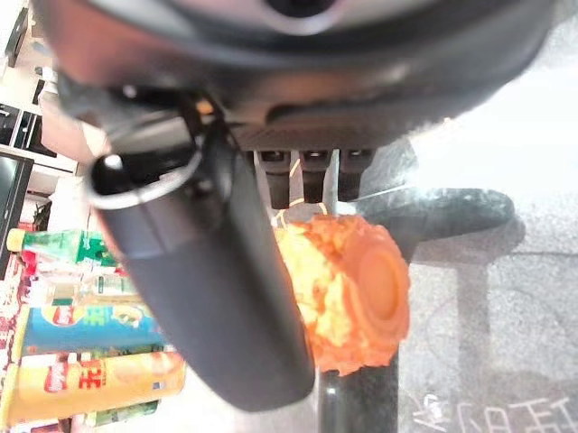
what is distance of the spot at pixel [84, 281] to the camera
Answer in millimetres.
~433 mm
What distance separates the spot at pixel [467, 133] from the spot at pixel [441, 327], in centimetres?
~13.2 cm
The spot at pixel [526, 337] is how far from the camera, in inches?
~5.7 in
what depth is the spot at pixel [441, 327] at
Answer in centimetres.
~17.7 cm
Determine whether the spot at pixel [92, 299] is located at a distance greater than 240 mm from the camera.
Yes
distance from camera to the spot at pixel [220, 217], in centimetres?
~5.8 cm
